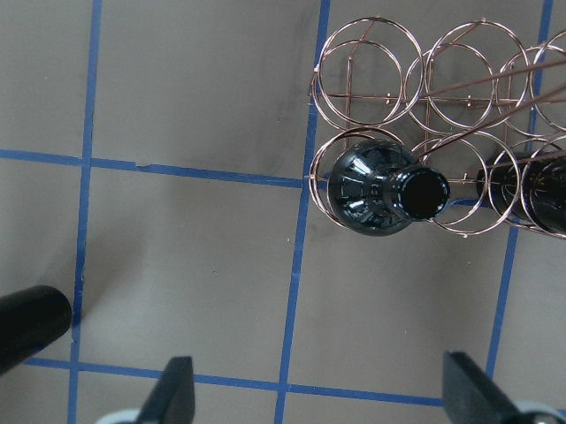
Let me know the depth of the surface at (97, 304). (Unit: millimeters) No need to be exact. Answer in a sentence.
Judging by eye, the surface at (97, 304) is 468mm from the camera.
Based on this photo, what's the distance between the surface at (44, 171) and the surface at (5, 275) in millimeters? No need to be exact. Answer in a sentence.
The vector from the surface at (44, 171) to the surface at (5, 275) has a length of 129mm.
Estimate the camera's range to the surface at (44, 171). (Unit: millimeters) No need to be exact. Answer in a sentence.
The camera sees the surface at (44, 171) at a depth of 453mm.
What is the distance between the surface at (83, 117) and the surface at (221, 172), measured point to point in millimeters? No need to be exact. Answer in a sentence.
The distance from the surface at (83, 117) to the surface at (221, 172) is 162mm.
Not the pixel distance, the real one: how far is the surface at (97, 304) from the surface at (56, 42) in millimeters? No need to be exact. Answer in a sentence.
The distance separating the surface at (97, 304) and the surface at (56, 42) is roughly 292mm.
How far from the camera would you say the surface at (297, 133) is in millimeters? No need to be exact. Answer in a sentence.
The distance between the lens and the surface at (297, 133) is 448mm.
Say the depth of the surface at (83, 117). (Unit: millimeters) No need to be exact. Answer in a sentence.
The surface at (83, 117) is at a depth of 447mm.
